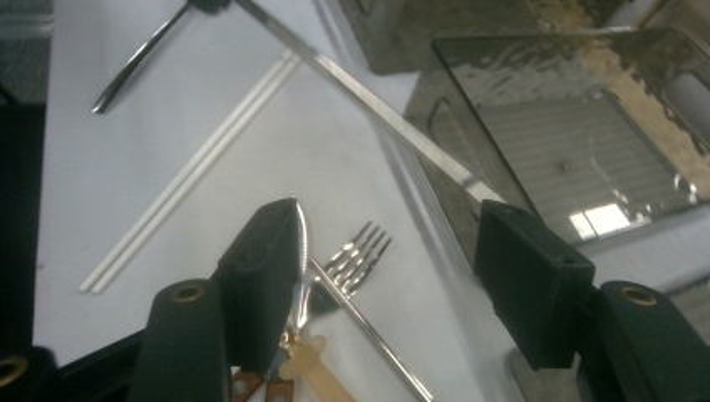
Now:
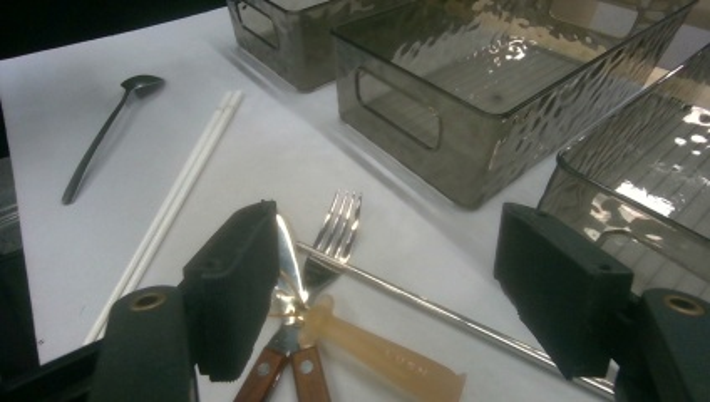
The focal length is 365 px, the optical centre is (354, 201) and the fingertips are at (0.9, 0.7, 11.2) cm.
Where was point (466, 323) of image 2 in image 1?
out of view
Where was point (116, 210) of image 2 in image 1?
[147, 141]
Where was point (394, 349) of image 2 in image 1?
out of view
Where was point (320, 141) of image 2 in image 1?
[370, 142]
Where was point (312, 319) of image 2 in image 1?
[299, 356]
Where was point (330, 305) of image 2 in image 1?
[321, 348]
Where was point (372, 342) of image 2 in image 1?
[339, 396]
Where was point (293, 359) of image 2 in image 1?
[269, 387]
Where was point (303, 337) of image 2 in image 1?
[285, 369]
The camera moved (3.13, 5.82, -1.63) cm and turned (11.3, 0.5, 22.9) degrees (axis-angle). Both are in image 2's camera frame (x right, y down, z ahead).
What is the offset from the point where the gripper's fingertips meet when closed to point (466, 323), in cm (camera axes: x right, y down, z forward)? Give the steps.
Match in image 1: out of view, so can't triangulate
Estimated depth ≈ 19.1 cm
Right of the camera = (x - centre x) · depth / focal length = (466 - 354) · 19.1 / 365 = 5.9 cm
Down from the camera = (y - centre y) · depth / focal length = (323 - 201) · 19.1 / 365 = 6.4 cm
From the fingertips = (right, down, depth) - fingertips = (5.9, 6.4, 19.1) - (0.9, 0.7, 11.2) = (5.0, 5.7, 7.9) cm
Would closing now pinch that exact spot? no
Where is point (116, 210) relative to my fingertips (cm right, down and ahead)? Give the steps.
Match in image 1: (147, 141)
Lens distortion: small
With the camera's turn undone = (147, 141) rotated by (-11.3, -0.5, -22.9) degrees = (148, 298)
Disparity in y = 298 - 210 = 88 px
Pixels from centre = 298 - 201 = 97 px
Depth = (focal length · move down - pixels from centre · move ahead) / disparity = (365 · 5.82 - 97 · (-1.63)) / 88 = (2124.3 - (-158.11)) / 88 = 2282.41 / 88 = 25.9 cm
Right of the camera ≈ -17.1 cm
Down from the camera ≈ 0.6 cm
From the fingertips = (right, down, depth) - fingertips = (-17.1, 0.6, 25.9) - (0.9, 0.7, 11.2) = (-18.0, -0.1, 14.7) cm
Would closing now pinch that exact spot? no
